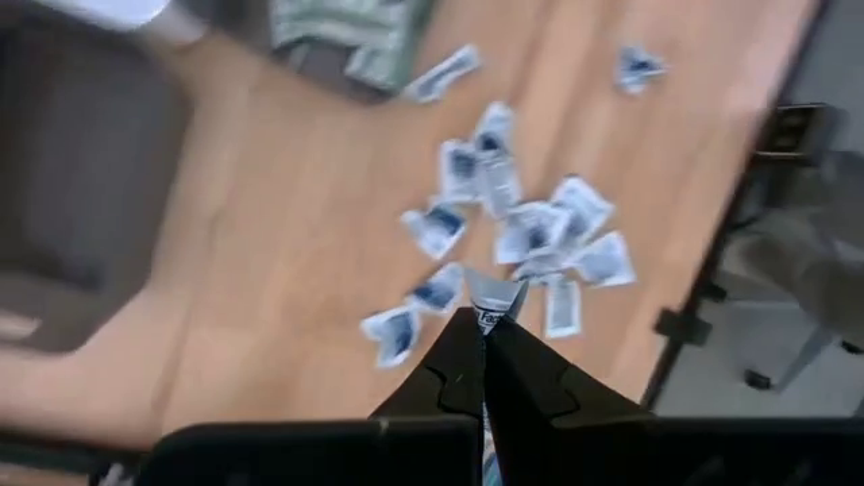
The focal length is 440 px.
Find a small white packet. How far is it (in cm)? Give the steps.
Pixel: (601, 262)
Edge pixels: (577, 271), (628, 255)
Span in pixels = sqrt((628 - 577)**2 + (271 - 255)**2) = 53 px
Actual span ~ 4.9 cm
Distance = focal length * actual span / span in pixels = 440 * 4.9 / 53 = 40.7 cm
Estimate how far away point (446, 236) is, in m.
0.358
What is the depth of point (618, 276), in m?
0.389
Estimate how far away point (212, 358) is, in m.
0.346
